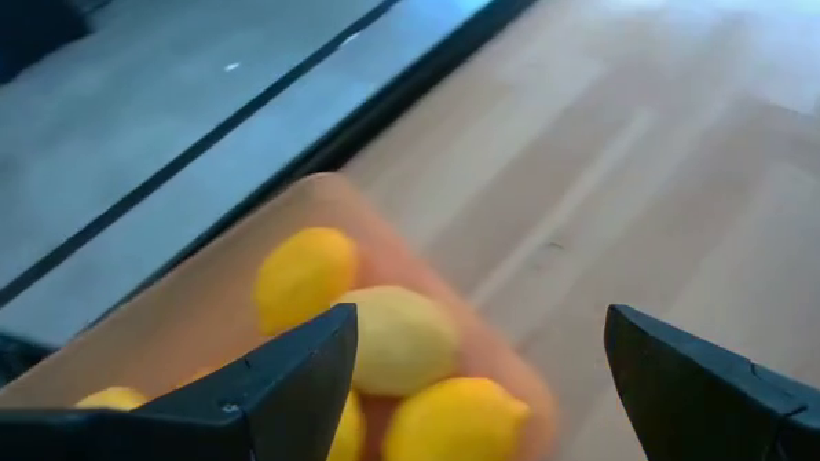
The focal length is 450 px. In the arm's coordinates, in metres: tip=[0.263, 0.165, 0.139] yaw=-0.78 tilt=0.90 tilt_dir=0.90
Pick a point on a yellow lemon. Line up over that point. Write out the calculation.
Yellow lemon: at (407, 337)
Going straight down, the gripper lands at: (499, 413)
Error right in the picture ≈ -0.042 m
Error up in the picture ≈ 0.034 m
Picture right, in the arm's axes = (cos(yaw), sin(yaw)) = (cos(-0.78), sin(-0.78)) = (0.711, -0.703)
Picture up, in the arm's axes = (-sin(yaw), cos(yaw)) = (0.703, 0.711)
Move = error right · picture right + error up · picture up = -0.042 · (0.711, -0.703) + 0.034 · (0.703, 0.711) = (-0.006, 0.054) m
Goal = tip + move = (0.263, 0.165) + (-0.006, 0.054) = (0.257, 0.219) m
Length of the move = √((-0.006)² + 0.054²) = 0.054 m
Already lined up (within 0.02 m)? 0.054 ≥ 0.02, so no
